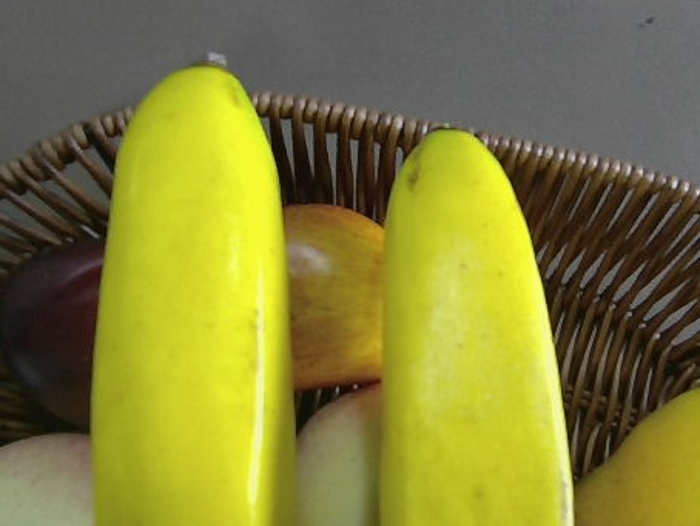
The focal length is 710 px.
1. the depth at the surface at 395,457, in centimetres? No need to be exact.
About 12 cm.
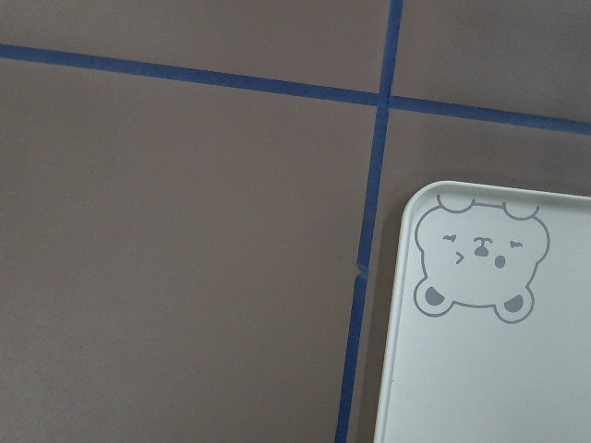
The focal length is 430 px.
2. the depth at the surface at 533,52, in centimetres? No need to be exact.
About 34 cm.
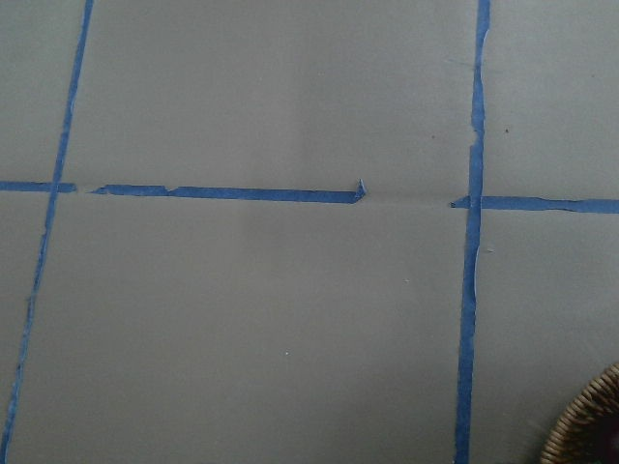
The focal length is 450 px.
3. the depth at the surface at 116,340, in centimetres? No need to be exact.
About 40 cm.
